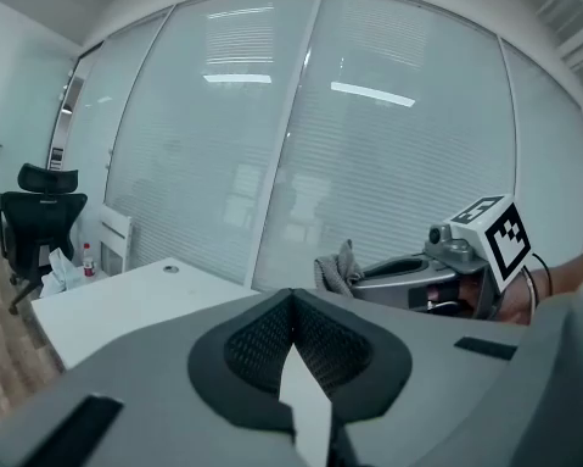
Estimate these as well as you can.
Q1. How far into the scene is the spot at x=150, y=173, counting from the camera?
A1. about 0.767 m

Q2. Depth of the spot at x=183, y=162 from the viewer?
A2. about 0.725 m

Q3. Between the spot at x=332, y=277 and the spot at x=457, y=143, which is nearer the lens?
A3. the spot at x=332, y=277

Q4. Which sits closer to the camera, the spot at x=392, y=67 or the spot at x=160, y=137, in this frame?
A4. the spot at x=392, y=67

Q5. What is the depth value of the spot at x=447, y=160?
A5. about 0.544 m

